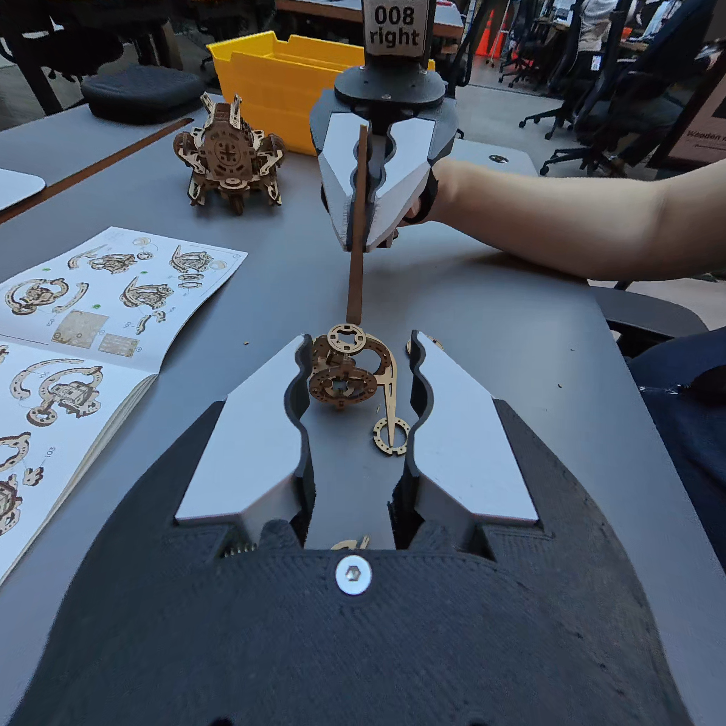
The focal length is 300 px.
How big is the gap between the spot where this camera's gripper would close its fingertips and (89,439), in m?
0.16

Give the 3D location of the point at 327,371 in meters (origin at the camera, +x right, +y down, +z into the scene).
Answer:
(-0.020, 0.005, 0.170)

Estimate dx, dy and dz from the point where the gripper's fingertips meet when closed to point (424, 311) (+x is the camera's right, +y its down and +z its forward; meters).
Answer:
(0.056, -0.032, 0.120)

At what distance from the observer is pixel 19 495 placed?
0.15 metres

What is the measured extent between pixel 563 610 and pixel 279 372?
0.09 m

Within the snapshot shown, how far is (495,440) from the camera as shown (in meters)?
0.08

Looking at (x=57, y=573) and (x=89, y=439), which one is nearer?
(x=57, y=573)

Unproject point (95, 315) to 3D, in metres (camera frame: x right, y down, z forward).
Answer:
(-0.191, -0.034, 0.218)

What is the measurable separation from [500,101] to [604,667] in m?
5.79

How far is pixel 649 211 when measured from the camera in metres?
0.29

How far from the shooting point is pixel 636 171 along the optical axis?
258.2 cm

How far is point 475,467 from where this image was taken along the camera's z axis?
2.84 inches

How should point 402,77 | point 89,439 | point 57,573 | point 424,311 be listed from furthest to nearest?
1. point 424,311
2. point 402,77
3. point 89,439
4. point 57,573

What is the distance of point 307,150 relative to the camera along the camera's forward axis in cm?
45.5

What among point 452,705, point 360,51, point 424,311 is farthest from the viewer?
point 360,51

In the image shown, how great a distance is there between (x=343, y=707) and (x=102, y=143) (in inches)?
24.50

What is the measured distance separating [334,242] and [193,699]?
0.33m

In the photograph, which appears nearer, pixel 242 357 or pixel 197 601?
pixel 197 601

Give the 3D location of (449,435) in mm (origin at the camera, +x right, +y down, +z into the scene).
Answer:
(23, 19, 80)

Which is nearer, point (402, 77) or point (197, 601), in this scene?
point (197, 601)

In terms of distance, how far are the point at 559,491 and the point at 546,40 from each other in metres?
6.82

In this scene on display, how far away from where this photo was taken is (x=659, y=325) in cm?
44.8

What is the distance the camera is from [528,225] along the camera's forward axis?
29.5 centimetres

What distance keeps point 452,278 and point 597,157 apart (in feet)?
10.68

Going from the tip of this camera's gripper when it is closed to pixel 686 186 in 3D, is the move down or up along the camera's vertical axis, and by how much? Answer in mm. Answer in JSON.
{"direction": "up", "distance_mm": 145}

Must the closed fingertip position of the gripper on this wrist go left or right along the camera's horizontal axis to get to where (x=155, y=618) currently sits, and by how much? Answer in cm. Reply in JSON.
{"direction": "left", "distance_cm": 3.0}

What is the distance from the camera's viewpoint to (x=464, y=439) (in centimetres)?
7.9
